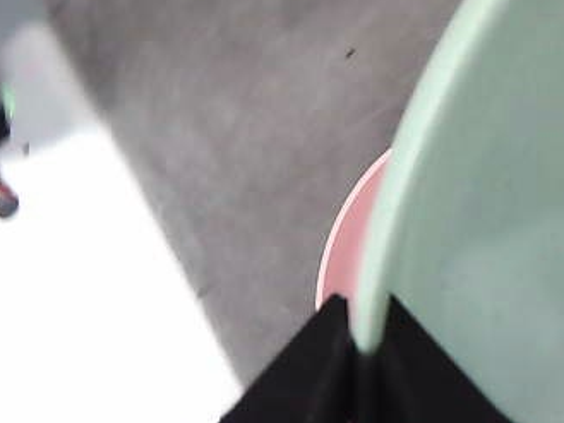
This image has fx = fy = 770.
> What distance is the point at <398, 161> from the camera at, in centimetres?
10.7
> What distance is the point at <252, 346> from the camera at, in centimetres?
43.4
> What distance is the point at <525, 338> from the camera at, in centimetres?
15.9
